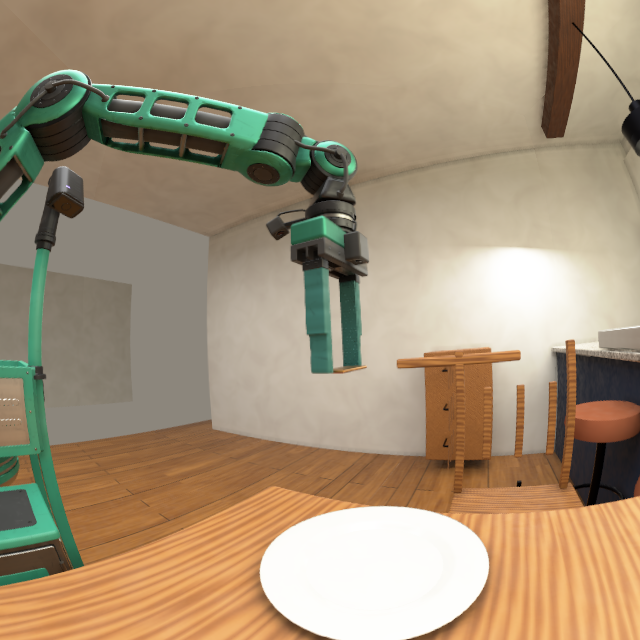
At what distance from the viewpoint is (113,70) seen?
112.0cm

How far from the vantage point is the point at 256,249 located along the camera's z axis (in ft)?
11.955

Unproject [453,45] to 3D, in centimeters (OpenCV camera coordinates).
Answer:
(82.0, -168.7, 117.6)

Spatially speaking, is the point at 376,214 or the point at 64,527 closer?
the point at 64,527

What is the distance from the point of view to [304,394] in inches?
123.83

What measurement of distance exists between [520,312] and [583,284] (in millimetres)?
661

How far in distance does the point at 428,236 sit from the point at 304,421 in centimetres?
226.1

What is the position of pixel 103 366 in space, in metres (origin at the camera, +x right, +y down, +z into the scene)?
(-4.778, 1.026, 5.425)

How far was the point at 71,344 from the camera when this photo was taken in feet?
15.752

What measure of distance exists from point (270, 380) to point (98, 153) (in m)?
2.983

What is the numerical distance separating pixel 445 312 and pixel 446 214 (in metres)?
0.915

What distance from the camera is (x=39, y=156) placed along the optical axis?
0.754 ft

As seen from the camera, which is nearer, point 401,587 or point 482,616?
point 482,616

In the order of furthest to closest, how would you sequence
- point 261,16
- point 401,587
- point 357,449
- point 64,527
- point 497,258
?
point 357,449 > point 497,258 > point 261,16 > point 64,527 > point 401,587

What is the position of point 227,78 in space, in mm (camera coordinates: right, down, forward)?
(-606, -1582, 1470)

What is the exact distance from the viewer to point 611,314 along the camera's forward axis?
5.570 ft

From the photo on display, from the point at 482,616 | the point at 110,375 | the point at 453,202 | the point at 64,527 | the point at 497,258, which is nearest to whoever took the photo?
the point at 482,616

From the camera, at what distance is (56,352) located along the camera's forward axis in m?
4.473

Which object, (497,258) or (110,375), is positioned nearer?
(497,258)

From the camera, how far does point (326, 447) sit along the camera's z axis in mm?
2967

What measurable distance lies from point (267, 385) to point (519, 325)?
2696 mm

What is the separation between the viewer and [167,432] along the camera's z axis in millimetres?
3526

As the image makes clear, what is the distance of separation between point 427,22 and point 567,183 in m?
1.918
